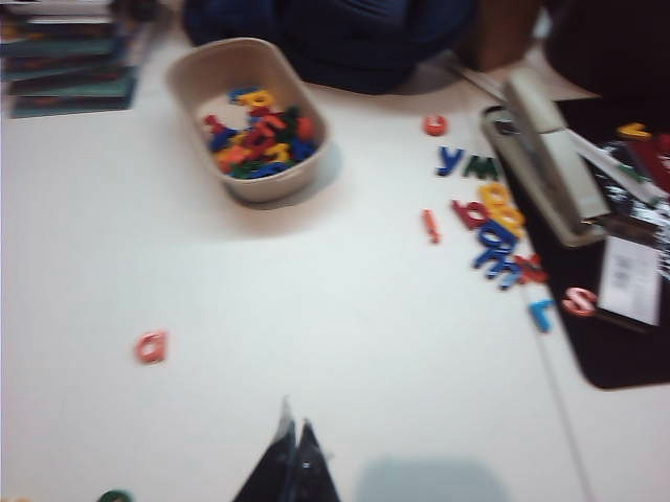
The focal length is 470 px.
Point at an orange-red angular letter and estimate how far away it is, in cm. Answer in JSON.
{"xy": [152, 346], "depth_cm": 35.6}
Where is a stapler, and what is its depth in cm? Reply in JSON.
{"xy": [544, 157], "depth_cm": 39.6}
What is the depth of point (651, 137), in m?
0.45
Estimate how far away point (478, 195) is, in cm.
42.6
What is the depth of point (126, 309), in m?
0.38
